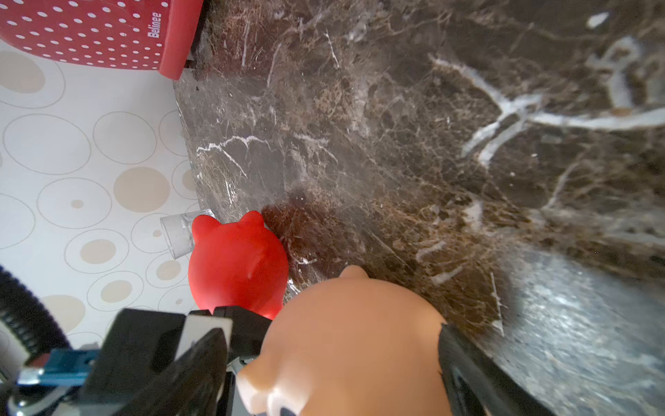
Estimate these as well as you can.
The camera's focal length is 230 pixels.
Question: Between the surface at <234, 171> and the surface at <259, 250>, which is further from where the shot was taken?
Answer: surface at <234, 171>

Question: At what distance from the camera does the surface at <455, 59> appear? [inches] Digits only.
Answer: 4.3

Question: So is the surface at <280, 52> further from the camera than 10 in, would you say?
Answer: no

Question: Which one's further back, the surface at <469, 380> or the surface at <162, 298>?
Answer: surface at <162, 298>

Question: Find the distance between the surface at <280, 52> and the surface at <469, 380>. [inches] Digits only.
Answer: 9.2

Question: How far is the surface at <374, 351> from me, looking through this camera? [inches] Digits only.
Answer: 4.3

